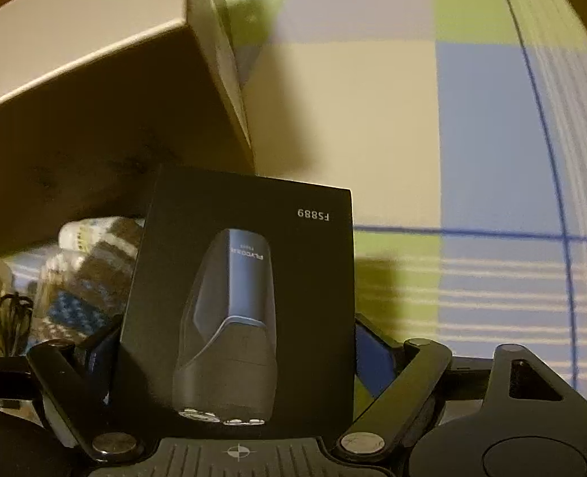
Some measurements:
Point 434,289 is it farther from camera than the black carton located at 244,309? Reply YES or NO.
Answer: YES
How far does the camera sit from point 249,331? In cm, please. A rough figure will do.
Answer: approx. 11 centimetres
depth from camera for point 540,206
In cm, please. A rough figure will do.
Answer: approx. 22 centimetres
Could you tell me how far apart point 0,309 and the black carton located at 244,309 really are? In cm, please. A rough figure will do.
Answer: approx. 20 centimetres
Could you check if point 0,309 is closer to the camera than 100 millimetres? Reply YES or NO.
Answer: NO
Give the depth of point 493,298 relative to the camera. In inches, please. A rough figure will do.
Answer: approx. 8 inches
